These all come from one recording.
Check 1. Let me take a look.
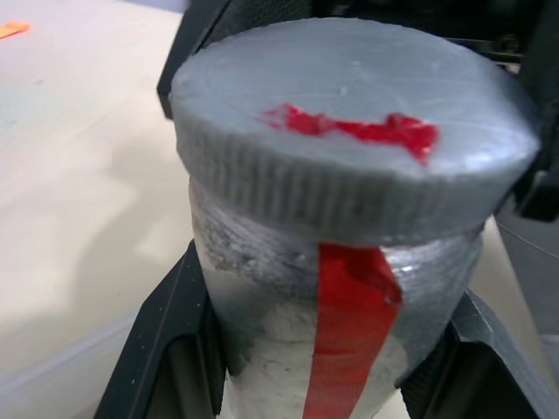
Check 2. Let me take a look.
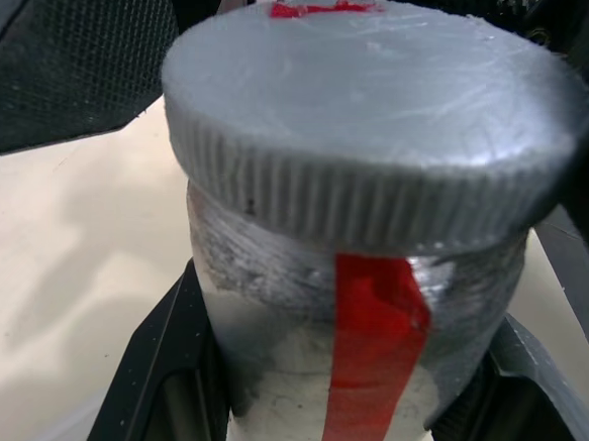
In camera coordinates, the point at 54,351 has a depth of 20.2 cm.
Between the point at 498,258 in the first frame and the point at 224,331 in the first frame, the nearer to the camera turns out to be the point at 224,331 in the first frame.
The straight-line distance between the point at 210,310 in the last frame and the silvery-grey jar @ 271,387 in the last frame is 1.5 cm.
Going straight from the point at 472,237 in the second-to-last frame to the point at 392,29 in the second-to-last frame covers 4.0 cm.
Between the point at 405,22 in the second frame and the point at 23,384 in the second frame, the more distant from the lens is the point at 23,384 in the second frame.
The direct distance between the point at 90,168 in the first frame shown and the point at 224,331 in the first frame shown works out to 26.2 cm.
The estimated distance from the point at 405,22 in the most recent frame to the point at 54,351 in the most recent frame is 22.3 cm.
